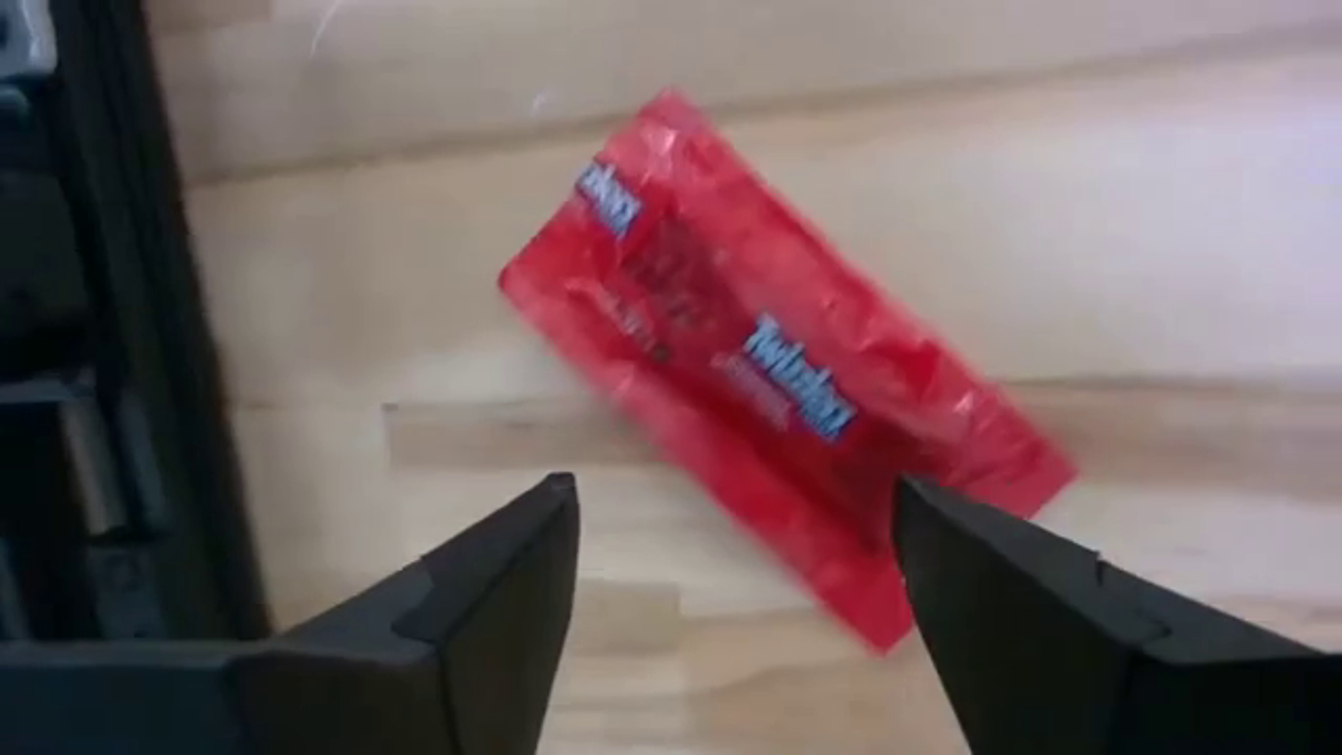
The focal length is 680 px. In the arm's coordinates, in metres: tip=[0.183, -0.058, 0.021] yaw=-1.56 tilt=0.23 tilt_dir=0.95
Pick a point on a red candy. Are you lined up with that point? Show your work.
Red candy: at (787, 374)
Going straight down, the gripper lands at: (753, 450)
Gap right in the picture: about 0.006 m
Gap up in the picture: about 0.016 m
Picture right, in the arm's axes = (cos(yaw), sin(yaw)) = (cos(-1.56), sin(-1.56)) = (0.011, -1.000)
Picture up, in the arm's axes = (-sin(yaw), cos(yaw)) = (1.000, 0.011)
Move = gap right * picture right + gap up * picture up = 0.006 * (0.011, -1.000) + 0.016 * (1.000, 0.011) = (0.016, -0.006) m
Target = tip + move = (0.183, -0.058) + (0.016, -0.006) = (0.199, -0.064) m
Distance to move = sqrt(0.016^2 + (-0.006)^2) = 0.017 m
Lined up (within 0.02 m)? 0.017 < 0.02, so yes
